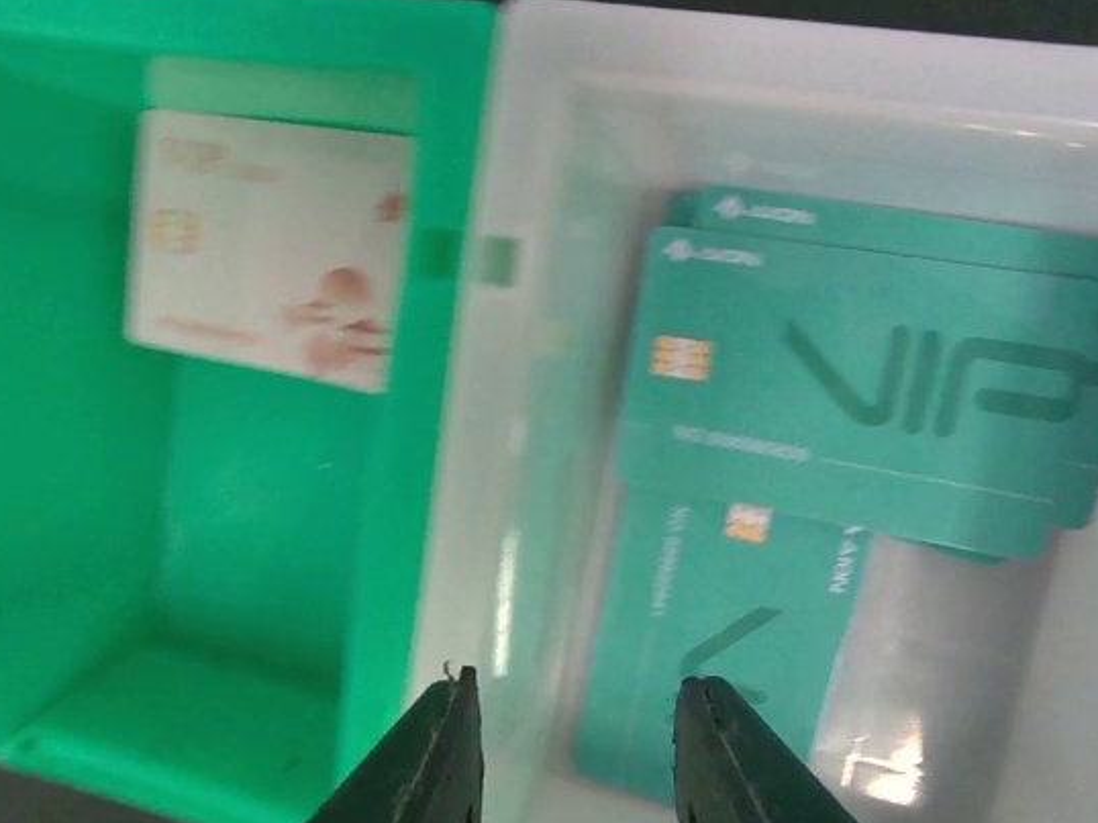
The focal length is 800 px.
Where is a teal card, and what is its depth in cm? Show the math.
Position in the image: (733, 591)
Endpoints: (601, 629), (830, 680)
Apparent size = √((830 - 601)² + (680 - 629)²) = 235 px
Actual size ≈ 5.1 cm
Depth = focal length × actual size / apparent size = 800 × 5.1 / 235 = 17.4 cm
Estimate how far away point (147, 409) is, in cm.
20.5
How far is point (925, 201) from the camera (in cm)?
14.4
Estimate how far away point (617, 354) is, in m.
0.168
